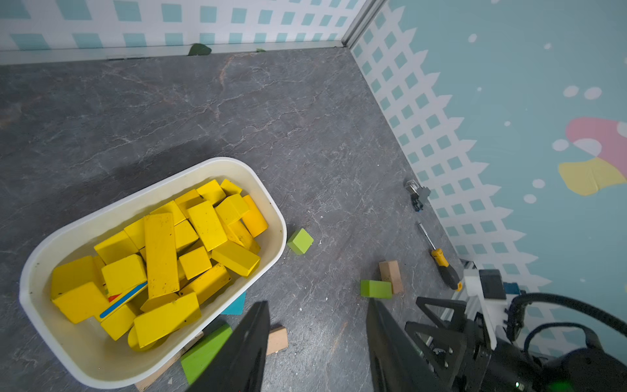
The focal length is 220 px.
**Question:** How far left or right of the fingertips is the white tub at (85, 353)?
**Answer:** Left 0.220 meters.

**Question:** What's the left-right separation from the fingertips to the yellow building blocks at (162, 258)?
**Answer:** Left 0.184 meters.

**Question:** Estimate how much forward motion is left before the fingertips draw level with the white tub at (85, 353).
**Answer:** 0.059 meters.

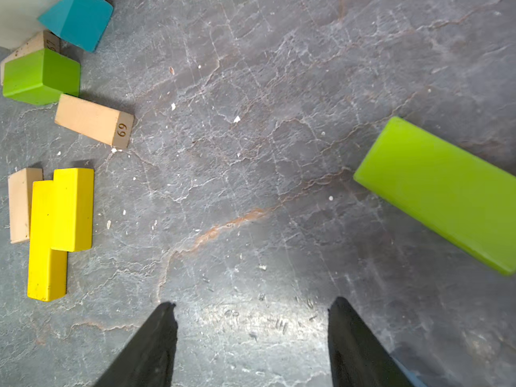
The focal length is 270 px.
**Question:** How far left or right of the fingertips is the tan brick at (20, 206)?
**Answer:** Left 0.207 meters.

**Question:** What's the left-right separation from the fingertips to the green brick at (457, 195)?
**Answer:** Right 0.074 meters.

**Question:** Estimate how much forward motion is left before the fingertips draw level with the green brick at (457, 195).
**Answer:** 0.021 meters.

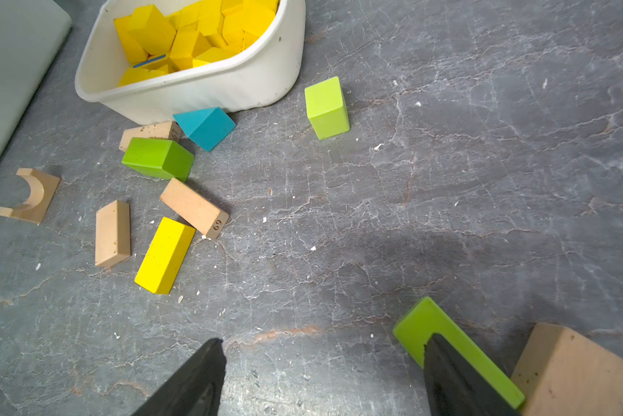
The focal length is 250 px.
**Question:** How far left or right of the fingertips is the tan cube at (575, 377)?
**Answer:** Right 0.116 meters.

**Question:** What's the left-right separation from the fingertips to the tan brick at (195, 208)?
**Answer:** Left 0.117 meters.

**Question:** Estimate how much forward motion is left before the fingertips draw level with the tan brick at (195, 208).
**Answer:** 0.145 meters.

